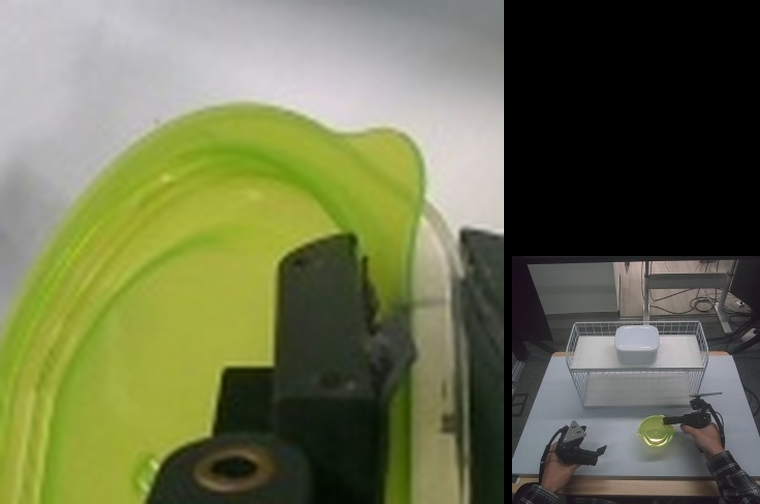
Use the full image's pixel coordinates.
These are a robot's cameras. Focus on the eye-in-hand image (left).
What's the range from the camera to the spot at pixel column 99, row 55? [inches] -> 14.5 in
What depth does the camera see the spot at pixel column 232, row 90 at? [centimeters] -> 28.0 cm
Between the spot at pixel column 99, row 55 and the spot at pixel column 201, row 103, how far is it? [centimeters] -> 9.1 cm
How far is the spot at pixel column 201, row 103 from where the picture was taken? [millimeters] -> 293 mm
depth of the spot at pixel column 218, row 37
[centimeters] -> 29.7 cm
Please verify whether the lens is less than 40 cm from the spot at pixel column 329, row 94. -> Yes
